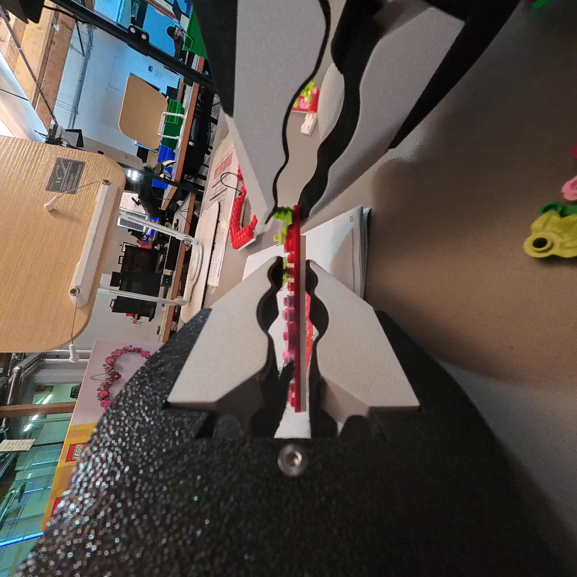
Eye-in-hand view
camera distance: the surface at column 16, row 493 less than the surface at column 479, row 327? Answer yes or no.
No.
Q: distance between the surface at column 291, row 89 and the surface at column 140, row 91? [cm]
203.9 centimeters.
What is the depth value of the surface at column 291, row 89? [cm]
8.2 centimeters.
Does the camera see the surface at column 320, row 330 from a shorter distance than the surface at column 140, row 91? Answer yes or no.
Yes.
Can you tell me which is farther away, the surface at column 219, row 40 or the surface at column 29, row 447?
The surface at column 29, row 447.
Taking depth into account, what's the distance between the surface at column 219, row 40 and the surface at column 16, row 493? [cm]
813.9 centimeters.
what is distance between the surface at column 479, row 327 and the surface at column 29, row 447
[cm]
520.2 centimeters.
